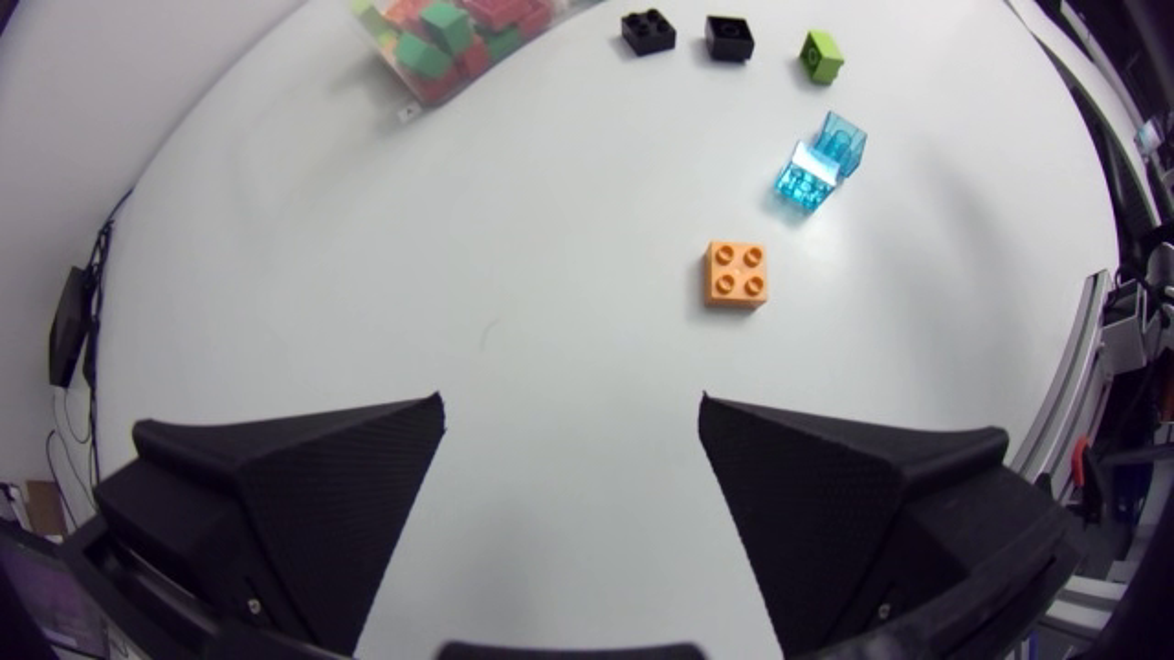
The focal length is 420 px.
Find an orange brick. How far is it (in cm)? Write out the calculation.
Location: (738, 275)
Endpoints: (735, 242), (735, 307)
Size in the image = 307 − 242 = 65 px
Real size ≈ 3.4 cm
Distance = focal length × real size ÷ size in the image = 420 × 3.4 ÷ 65 = 22.0 cm
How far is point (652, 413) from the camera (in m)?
0.212
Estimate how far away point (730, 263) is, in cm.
20.9
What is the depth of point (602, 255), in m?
0.237
